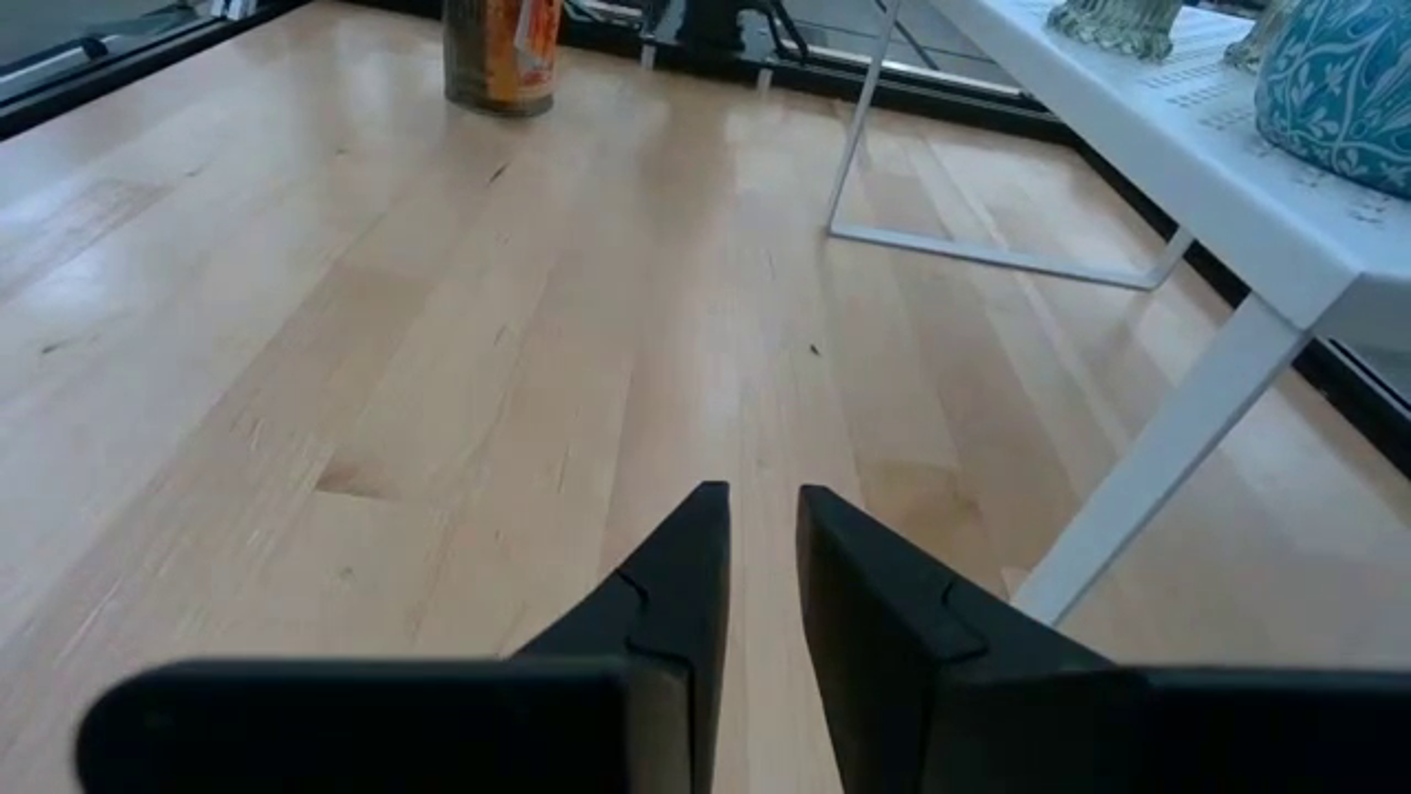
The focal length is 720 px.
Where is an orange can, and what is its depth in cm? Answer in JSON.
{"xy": [497, 51], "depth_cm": 46.7}
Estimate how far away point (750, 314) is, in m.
0.36
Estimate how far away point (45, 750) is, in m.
0.16
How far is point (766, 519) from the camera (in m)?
0.26
